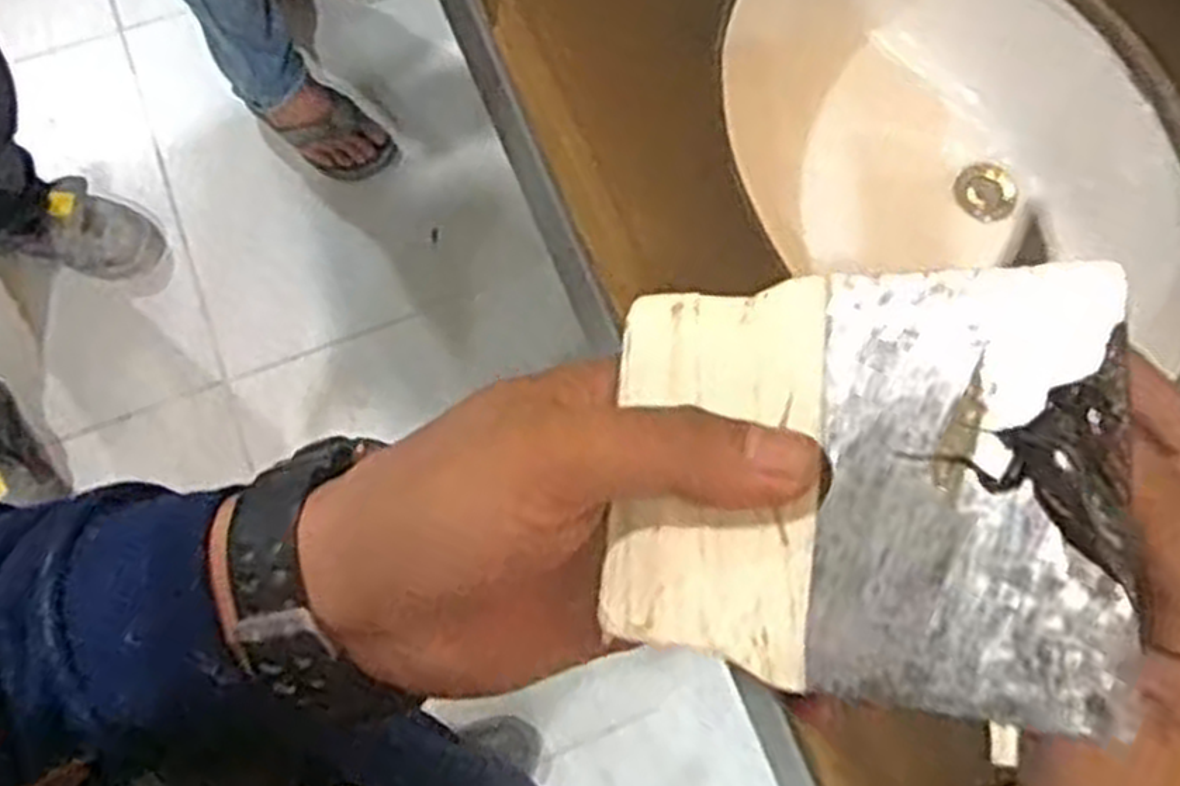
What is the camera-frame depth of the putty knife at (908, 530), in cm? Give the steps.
Edges: (601, 569), (1137, 569)
Real span across the line of sight ≈ 11.4 cm
Span in the image = 1137 − 601 = 536 px
Focal length ≈ 1090 px
Depth = focal length × real span ÷ span in the image = 1090 × 11.4 ÷ 536 = 23.2 cm
